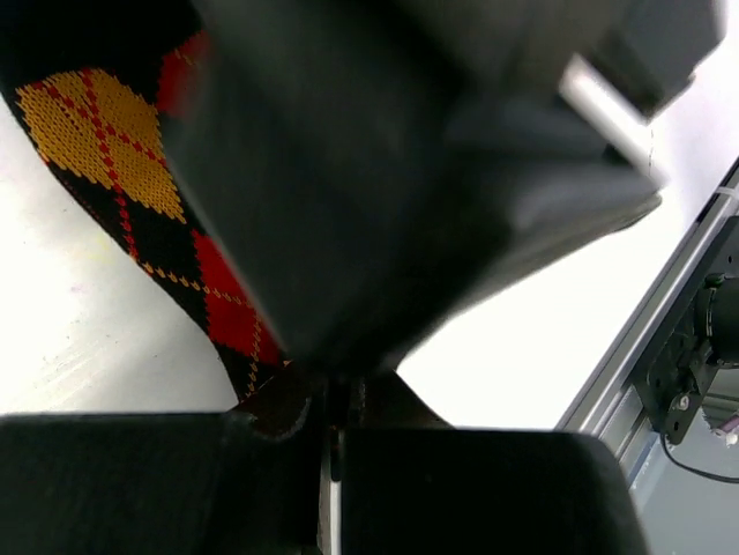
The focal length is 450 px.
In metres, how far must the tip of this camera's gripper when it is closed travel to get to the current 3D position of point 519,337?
0.125

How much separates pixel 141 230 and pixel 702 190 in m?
0.403

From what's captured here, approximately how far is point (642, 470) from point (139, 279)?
12.61 inches

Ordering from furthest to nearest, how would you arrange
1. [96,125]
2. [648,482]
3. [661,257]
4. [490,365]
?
1. [661,257]
2. [648,482]
3. [490,365]
4. [96,125]

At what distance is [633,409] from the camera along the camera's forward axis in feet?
0.970

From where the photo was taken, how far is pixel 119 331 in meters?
0.142

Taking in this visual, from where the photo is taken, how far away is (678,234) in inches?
13.13

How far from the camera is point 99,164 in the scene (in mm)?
137

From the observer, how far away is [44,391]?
131mm

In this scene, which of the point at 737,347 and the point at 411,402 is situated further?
the point at 737,347

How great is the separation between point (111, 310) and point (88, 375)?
0.068ft

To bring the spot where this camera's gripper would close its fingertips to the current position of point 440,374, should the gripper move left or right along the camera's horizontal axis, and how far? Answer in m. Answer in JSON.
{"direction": "right", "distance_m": 0.040}

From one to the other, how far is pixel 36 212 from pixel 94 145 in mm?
26

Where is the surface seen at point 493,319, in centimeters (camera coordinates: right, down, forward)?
(6.4, 2.0, 22.8)

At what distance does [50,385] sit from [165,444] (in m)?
0.129

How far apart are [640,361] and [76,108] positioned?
0.331 m

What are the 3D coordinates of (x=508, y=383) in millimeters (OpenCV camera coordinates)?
(73, 53, 235)

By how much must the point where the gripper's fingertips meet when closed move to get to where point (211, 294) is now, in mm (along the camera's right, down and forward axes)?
(-48, -13, 6)

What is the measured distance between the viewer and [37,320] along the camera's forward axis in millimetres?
130

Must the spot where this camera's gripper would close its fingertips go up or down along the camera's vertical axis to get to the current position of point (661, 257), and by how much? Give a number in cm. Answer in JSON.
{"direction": "up", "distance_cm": 3.4}

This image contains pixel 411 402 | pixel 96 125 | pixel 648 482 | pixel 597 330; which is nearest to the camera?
pixel 411 402

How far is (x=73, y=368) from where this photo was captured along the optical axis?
13.5cm

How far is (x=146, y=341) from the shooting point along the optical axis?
14.6cm

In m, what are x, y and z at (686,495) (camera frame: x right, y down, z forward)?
(0.234, 0.158, 0.328)

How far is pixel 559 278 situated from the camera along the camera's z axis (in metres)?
0.257

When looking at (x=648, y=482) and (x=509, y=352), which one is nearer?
(x=509, y=352)
